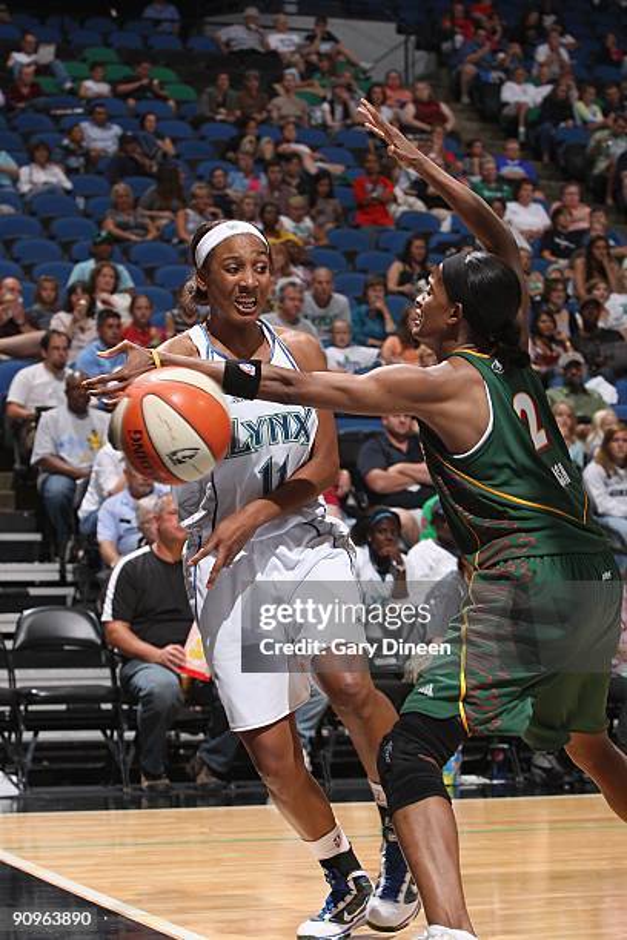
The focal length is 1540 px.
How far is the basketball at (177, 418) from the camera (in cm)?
368.2
